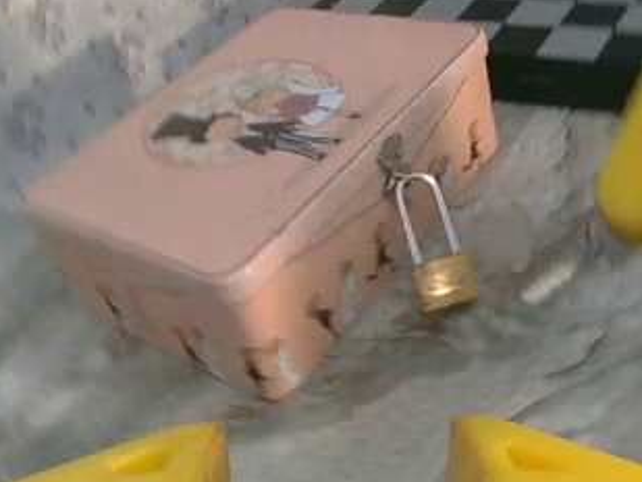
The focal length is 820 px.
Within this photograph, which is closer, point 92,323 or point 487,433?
point 487,433

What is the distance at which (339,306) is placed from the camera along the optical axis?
0.430 metres

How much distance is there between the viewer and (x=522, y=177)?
50.2cm

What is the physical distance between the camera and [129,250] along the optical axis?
39.9 centimetres

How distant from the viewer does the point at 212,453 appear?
0.283ft

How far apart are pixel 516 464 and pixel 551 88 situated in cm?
49.3

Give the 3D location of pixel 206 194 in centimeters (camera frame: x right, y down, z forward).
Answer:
(-5.8, -2.4, 41.6)

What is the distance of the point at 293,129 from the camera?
1.463ft

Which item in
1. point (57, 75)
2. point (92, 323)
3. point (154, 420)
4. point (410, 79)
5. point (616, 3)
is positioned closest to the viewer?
point (154, 420)

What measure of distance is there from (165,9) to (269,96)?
30.2cm

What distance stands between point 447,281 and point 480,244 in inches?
2.08

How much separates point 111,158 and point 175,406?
0.145 metres

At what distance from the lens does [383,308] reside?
0.446 metres

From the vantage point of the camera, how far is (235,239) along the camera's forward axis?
38.2 cm

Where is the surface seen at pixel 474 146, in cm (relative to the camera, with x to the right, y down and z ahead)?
(9.5, -5.9, 50.4)

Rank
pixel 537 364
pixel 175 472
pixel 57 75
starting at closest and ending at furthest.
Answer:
pixel 175 472
pixel 537 364
pixel 57 75

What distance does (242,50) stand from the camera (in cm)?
53.9

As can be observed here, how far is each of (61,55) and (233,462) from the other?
40.9 cm

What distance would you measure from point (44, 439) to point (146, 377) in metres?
0.059

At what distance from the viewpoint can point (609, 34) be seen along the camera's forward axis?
0.529 metres

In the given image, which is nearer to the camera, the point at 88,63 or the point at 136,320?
the point at 136,320

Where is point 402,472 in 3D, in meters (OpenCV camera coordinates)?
(0.035, 0.100, 0.368)

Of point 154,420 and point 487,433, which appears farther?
point 154,420
